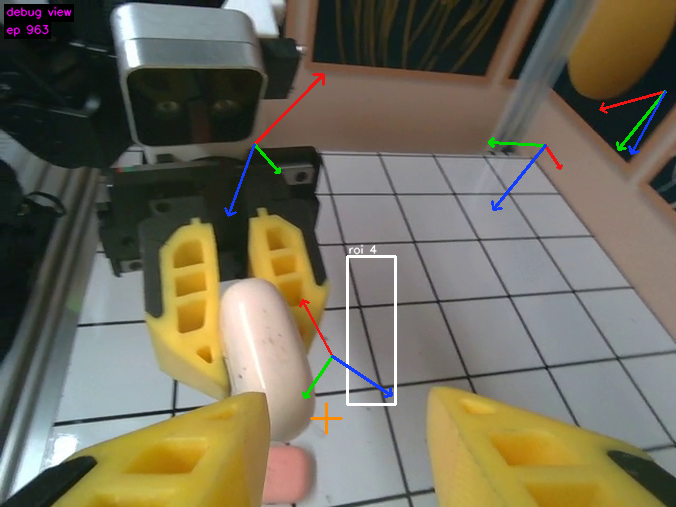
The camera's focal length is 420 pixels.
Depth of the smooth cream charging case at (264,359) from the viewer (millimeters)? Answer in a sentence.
The estimated depth of the smooth cream charging case at (264,359) from the camera is 120 mm.
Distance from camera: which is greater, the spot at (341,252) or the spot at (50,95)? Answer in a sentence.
Between the spot at (341,252) and the spot at (50,95), the object deeper in the scene is the spot at (341,252).
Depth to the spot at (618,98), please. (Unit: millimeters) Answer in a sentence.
The spot at (618,98) has a depth from the camera of 596 mm.
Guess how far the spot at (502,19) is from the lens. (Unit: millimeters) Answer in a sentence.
From the viewpoint of this photo, the spot at (502,19) is 654 mm away.
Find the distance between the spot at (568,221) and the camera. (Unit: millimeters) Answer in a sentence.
The distance from the camera to the spot at (568,221) is 662 mm.
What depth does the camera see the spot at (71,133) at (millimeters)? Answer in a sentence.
Along the camera's viewing axis, the spot at (71,133) is 229 mm out.
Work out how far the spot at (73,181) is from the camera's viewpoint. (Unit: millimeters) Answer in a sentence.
From the viewpoint of this photo, the spot at (73,181) is 553 mm away.
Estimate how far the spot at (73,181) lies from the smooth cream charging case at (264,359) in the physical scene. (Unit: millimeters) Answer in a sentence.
The distance from the smooth cream charging case at (264,359) to the spot at (73,181) is 561 mm.
